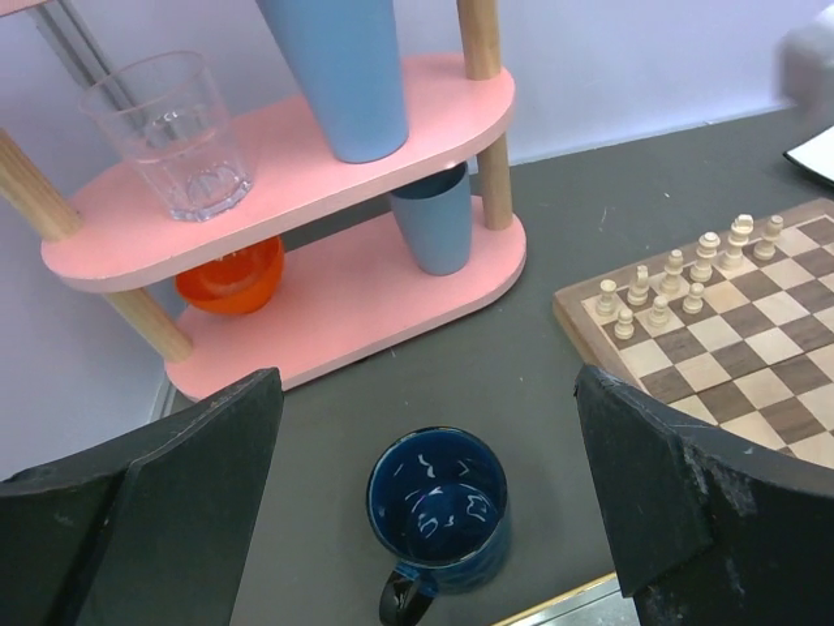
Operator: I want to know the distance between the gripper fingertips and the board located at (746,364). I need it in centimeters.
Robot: 35 centimetres
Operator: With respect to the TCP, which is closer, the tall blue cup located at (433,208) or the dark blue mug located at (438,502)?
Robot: The dark blue mug
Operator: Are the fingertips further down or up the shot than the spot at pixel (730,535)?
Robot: Up
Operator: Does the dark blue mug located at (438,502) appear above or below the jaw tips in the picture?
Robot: Below
